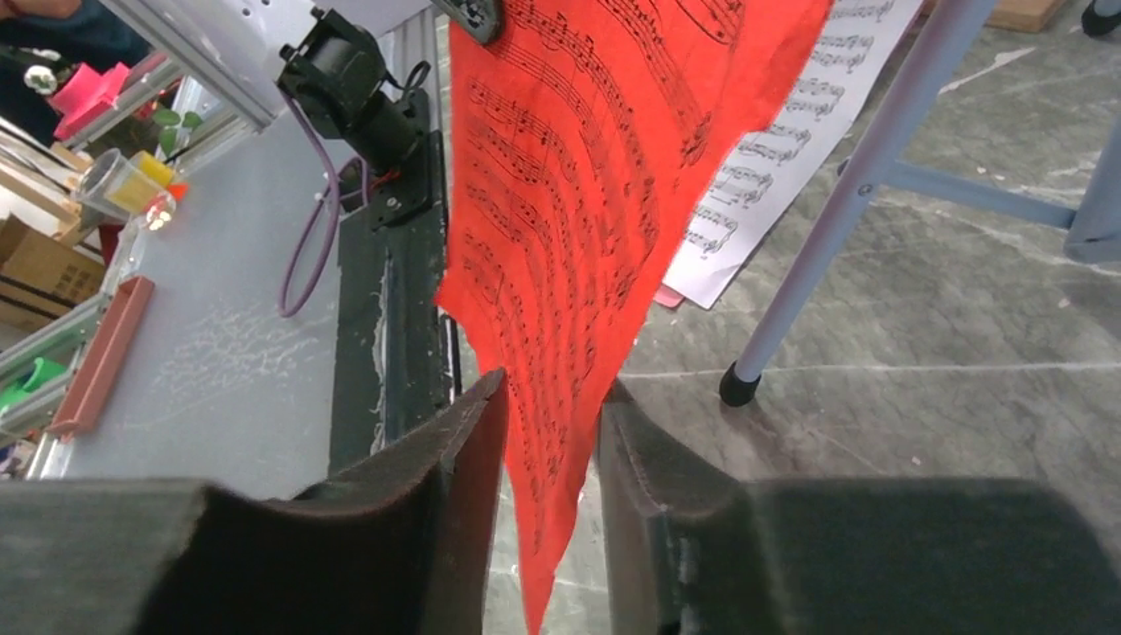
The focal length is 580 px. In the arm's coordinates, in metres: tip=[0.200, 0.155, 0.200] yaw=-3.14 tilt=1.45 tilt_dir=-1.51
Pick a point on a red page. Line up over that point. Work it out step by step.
Red page: at (550, 113)
Going straight down, the gripper lands at: (722, 533)
Gap right in the picture: about 0.001 m
Gap up in the picture: about 0.100 m
Picture right, in the arm's axes = (cos(yaw), sin(yaw)) = (cos(-3.14), sin(-3.14)) = (-1.000, -0.002)
Picture up, in the arm's axes = (-sin(yaw), cos(yaw)) = (0.002, -1.000)
Move = gap right * picture right + gap up * picture up = 0.001 * (-1.000, -0.002) + 0.100 * (0.002, -1.000) = (-0.001, -0.100) m
New position = tip + move = (0.200, 0.155) + (-0.001, -0.100) = (0.199, 0.055) m
Length of the move = sqrt((-0.001)^2 + (-0.100)^2) = 0.100 m
Already lined up (within 0.02 m)? 0.100 >= 0.02, so no
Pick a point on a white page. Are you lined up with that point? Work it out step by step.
White page: at (776, 158)
Going straight down, the gripper lands at: (722, 533)
Gap right in the picture: about 0.072 m
Gap up in the picture: about 0.241 m
Picture right, in the arm's axes = (cos(yaw), sin(yaw)) = (cos(-3.14), sin(-3.14)) = (-1.000, -0.002)
Picture up, in the arm's axes = (-sin(yaw), cos(yaw)) = (0.002, -1.000)
Move = gap right * picture right + gap up * picture up = 0.072 * (-1.000, -0.002) + 0.241 * (0.002, -1.000) = (-0.072, -0.241) m
New position = tip + move = (0.200, 0.155) + (-0.072, -0.241) = (0.128, -0.086) m
Length of the move = sqrt((-0.072)^2 + (-0.241)^2) = 0.252 m
Lined up (within 0.02 m)? 0.252 >= 0.02, so no
